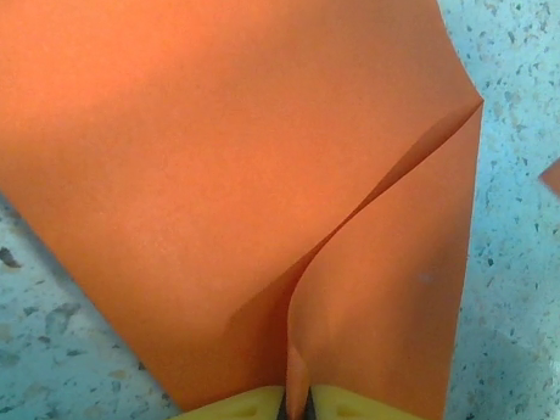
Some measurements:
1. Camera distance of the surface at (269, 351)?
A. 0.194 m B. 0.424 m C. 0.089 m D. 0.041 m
C
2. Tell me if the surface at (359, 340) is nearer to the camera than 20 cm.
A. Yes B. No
A
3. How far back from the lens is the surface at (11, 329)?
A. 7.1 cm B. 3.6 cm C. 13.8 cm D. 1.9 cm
A
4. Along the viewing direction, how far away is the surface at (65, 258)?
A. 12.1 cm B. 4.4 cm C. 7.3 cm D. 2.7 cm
C
